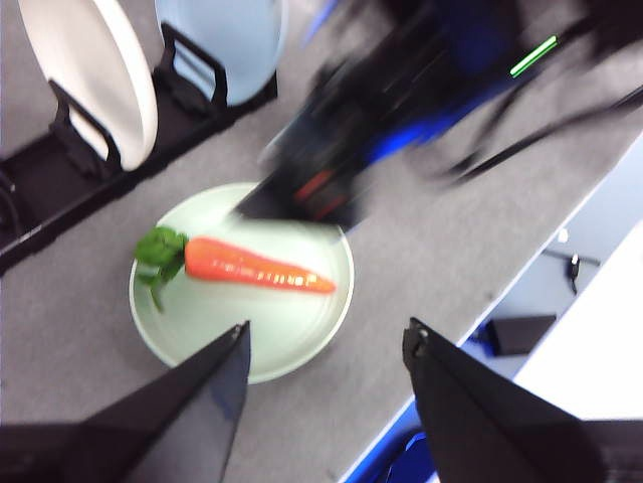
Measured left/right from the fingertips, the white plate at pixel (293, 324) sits 1.3 in left.
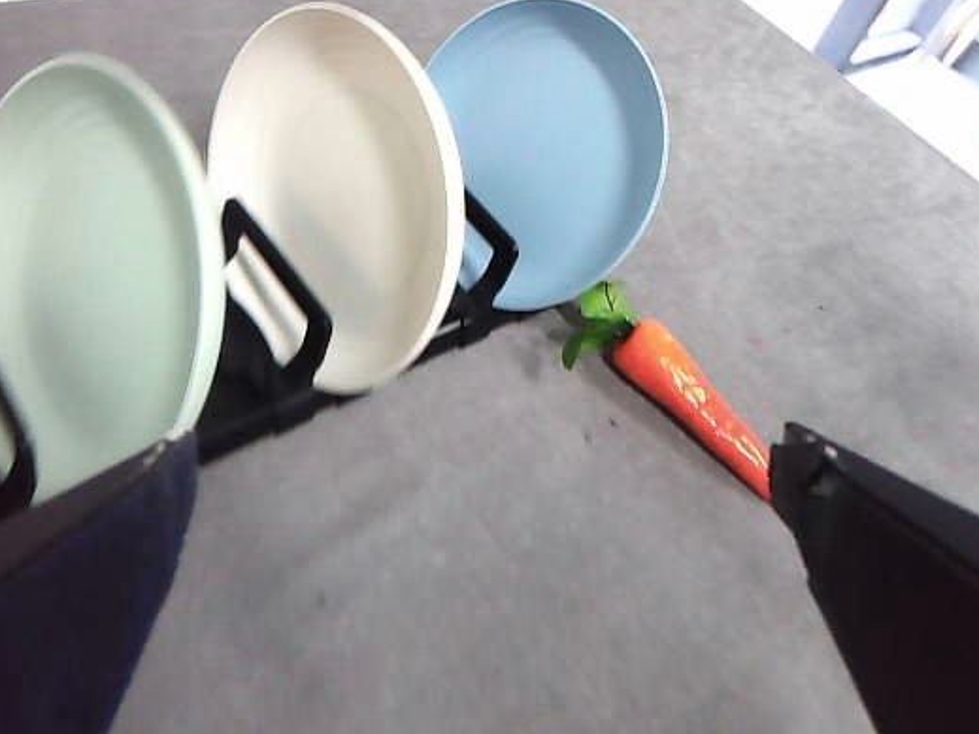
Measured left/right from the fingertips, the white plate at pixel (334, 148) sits 3.3 in left.
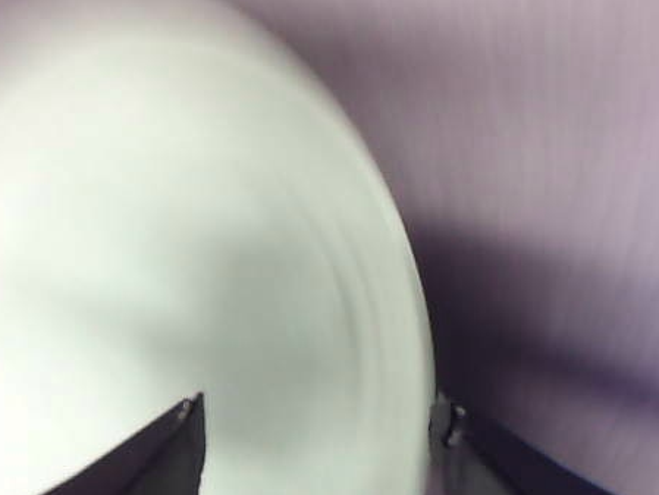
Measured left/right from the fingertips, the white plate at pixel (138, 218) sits 2.3 in left.
